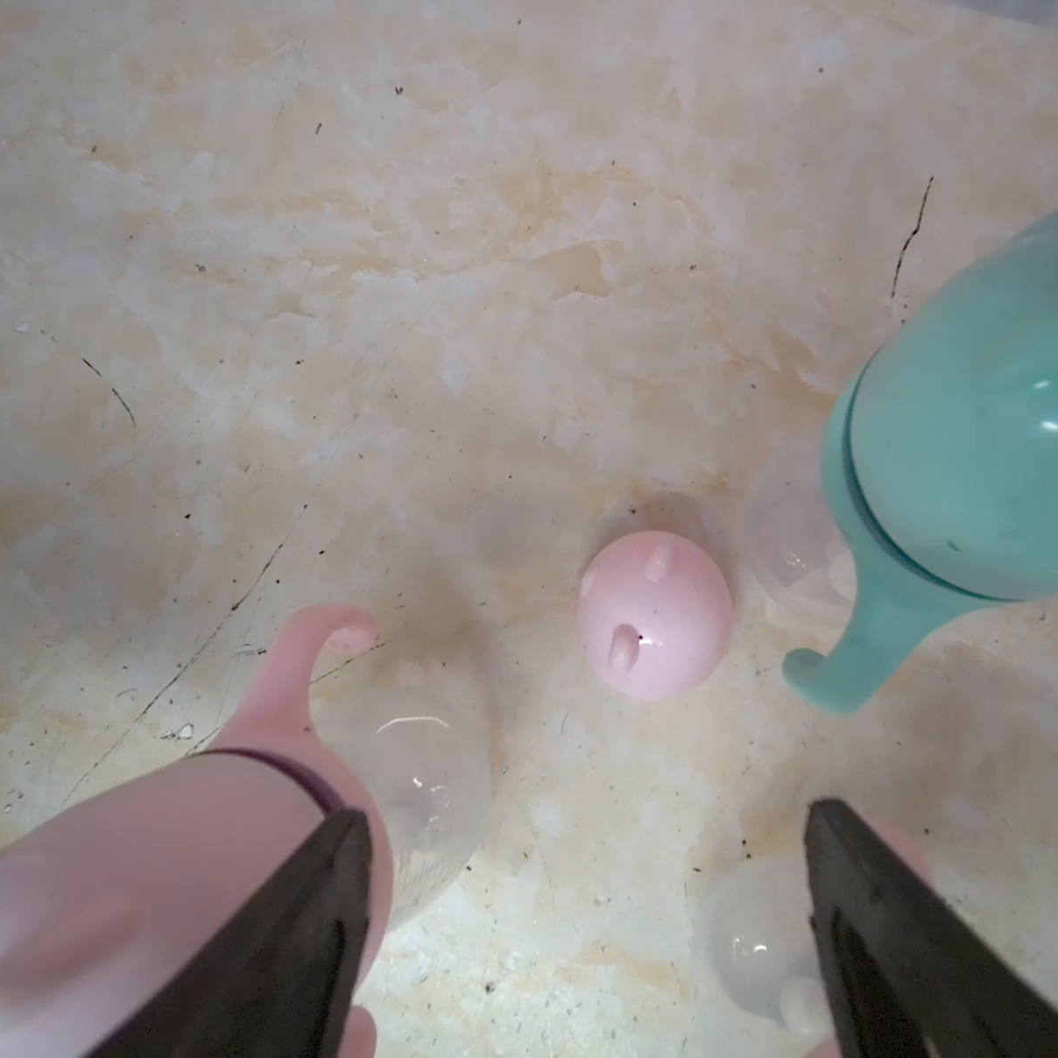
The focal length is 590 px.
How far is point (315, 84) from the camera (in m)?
0.34
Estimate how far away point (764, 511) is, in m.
0.28
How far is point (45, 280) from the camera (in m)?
0.32
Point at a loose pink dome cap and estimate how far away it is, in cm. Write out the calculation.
Pixel: (652, 614)
Endpoints: (580, 633), (730, 594)
Span in the image = sqrt((730 - 580)**2 + (633 - 594)**2) = 155 px
True span ~ 6.2 cm
Distance = focal length * true span / span in the image = 590 * 6.2 / 155 = 23.6 cm
